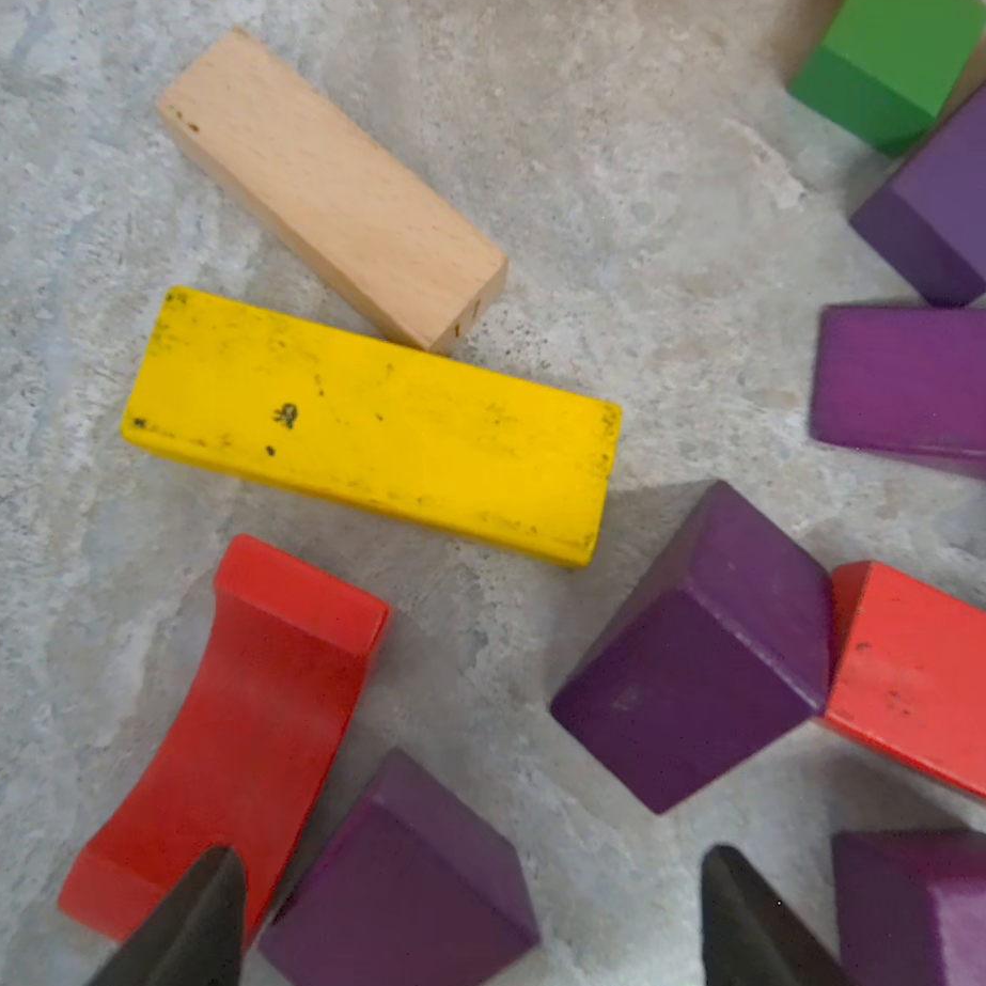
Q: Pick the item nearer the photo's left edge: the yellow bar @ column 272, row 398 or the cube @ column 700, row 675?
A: The yellow bar
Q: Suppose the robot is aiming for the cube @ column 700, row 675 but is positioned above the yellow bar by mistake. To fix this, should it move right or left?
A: Right
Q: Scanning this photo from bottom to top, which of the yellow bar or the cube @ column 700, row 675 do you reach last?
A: The yellow bar
